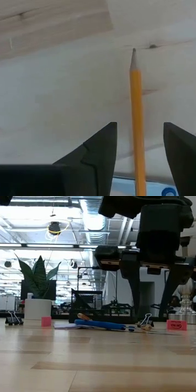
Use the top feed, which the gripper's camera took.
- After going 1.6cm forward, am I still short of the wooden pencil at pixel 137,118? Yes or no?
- Yes.
